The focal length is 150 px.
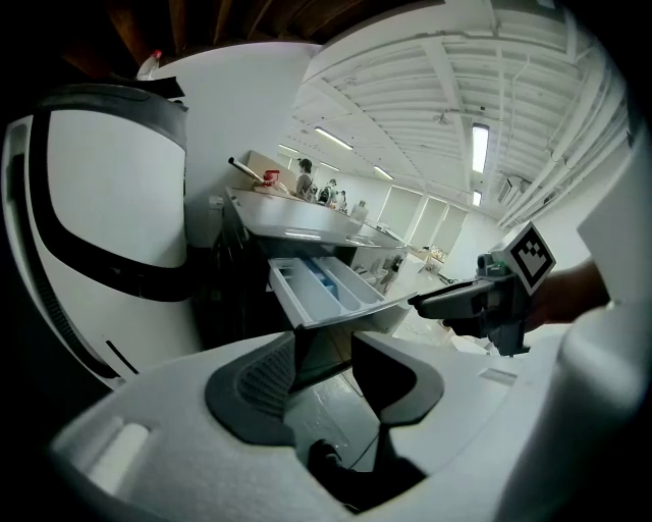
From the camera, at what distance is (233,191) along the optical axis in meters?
0.49

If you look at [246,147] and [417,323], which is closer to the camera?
[246,147]

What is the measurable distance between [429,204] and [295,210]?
6.33 m

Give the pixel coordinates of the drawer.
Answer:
(326, 290)

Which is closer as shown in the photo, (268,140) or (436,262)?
(268,140)

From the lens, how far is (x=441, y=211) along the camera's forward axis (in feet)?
15.40

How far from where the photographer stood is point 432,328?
2038 mm

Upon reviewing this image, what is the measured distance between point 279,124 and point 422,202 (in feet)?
18.78

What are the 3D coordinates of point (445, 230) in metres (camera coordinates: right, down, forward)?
(4.305, -1.000, 4.645)

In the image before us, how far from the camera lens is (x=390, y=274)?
0.52 meters

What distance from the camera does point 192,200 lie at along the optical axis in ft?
3.62

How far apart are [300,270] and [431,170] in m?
5.11

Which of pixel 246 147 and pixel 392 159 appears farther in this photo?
pixel 392 159

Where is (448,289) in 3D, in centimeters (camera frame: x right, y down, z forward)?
(20.4, 5.0, 21.3)

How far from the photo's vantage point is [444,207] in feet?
15.10

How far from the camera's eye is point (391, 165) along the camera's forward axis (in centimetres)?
445.6

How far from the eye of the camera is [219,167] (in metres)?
1.13

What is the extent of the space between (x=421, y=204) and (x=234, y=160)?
20.601 ft
